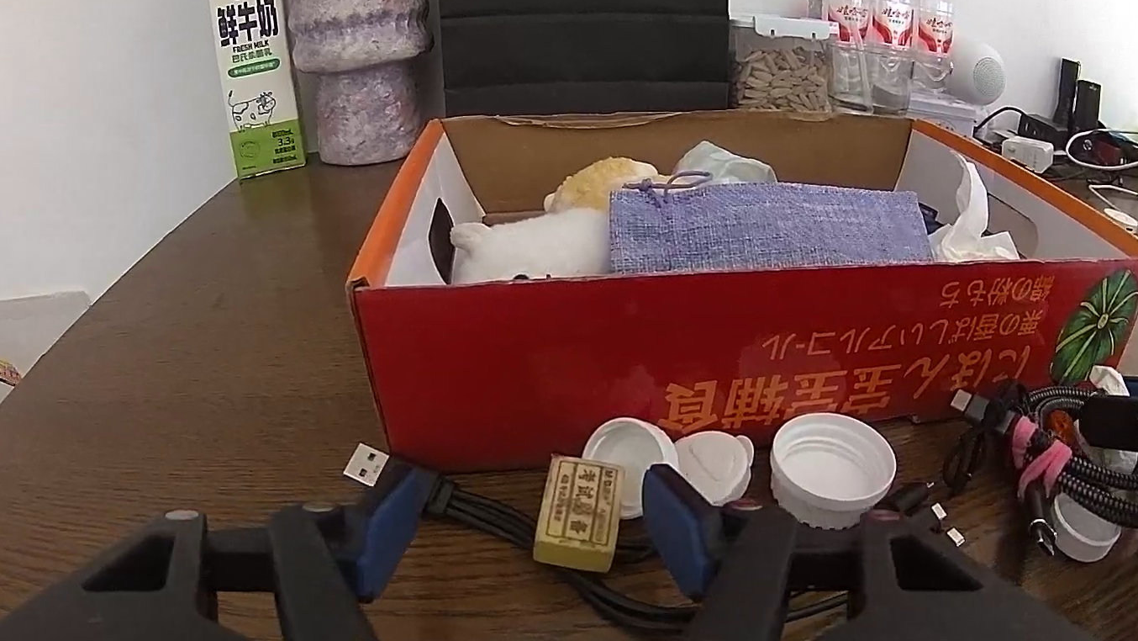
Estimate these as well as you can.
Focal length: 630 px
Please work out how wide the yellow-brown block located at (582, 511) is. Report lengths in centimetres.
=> My estimate is 2 cm.
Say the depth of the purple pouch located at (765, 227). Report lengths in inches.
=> It's about 9 in away.
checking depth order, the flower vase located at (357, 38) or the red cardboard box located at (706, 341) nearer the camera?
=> That would be the red cardboard box.
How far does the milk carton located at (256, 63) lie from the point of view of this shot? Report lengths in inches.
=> Looks like 21 in.
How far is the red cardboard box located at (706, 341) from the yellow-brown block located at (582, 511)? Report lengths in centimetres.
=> About 6 cm apart.
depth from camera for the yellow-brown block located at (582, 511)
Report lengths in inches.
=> Its depth is about 7 in.
